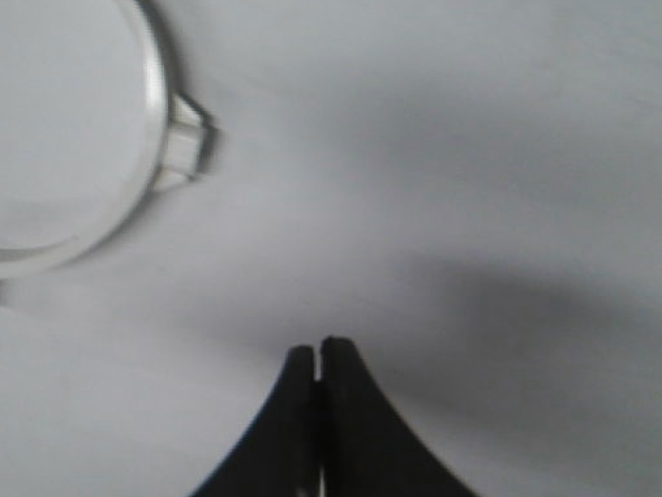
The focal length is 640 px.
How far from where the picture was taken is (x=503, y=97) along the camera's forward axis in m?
0.226

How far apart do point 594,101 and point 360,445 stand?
0.187 meters

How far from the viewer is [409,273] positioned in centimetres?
24.0

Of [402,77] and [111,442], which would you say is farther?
[111,442]

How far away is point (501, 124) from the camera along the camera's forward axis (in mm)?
228

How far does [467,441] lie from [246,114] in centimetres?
15.0

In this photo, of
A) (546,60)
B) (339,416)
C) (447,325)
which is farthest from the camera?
(447,325)

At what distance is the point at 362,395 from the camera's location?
0.308 ft

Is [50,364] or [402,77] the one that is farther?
[50,364]

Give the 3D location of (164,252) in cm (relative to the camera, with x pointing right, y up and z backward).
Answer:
(-6.2, -0.1, -23.7)

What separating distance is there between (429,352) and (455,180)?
6.6 cm

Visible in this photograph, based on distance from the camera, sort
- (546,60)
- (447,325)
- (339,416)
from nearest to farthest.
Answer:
(339,416) → (546,60) → (447,325)

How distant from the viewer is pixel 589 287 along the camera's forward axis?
242 mm

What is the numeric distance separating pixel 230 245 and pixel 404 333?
73mm

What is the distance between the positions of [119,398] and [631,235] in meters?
0.201

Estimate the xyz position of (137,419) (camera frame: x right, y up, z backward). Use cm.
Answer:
(-7.5, -6.6, -25.2)

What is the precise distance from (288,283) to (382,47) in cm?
9.2

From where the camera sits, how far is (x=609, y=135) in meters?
0.230

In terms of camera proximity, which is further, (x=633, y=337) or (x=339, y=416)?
(x=633, y=337)

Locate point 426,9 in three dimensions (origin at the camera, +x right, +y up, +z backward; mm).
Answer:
(33, 82, -219)

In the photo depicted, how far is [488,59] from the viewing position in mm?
223

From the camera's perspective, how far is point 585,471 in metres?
0.258

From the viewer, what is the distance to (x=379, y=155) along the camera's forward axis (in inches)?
9.04
